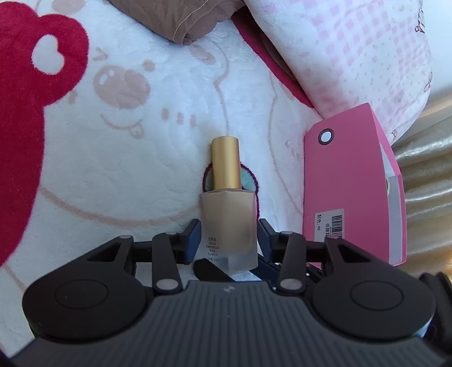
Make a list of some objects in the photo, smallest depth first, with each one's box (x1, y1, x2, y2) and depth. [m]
1. brown fabric cushion: [110, 0, 245, 44]; 0.146 m
2. pink box: [303, 103, 407, 265]; 0.203 m
3. white pink checkered pillow: [245, 0, 432, 142]; 0.230 m

